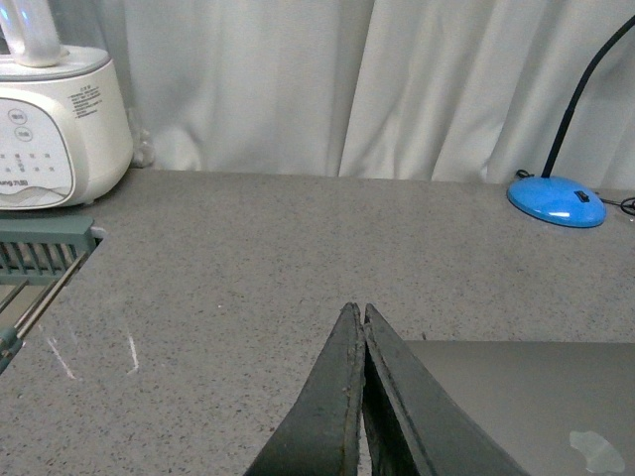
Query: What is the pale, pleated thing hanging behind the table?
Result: A curtain
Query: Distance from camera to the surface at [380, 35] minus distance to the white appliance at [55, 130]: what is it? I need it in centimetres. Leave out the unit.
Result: 9.0
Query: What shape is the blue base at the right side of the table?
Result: It is round, like a shallow dome.
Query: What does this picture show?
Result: A speckled grey tabletop in front of a pale curtain, with a white appliance and a grey-green slatted rack on the left, a blue-based object with a black stem on the right, and dark gripper fingers reaching in from the bottom.
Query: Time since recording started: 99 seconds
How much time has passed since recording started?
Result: 99 seconds
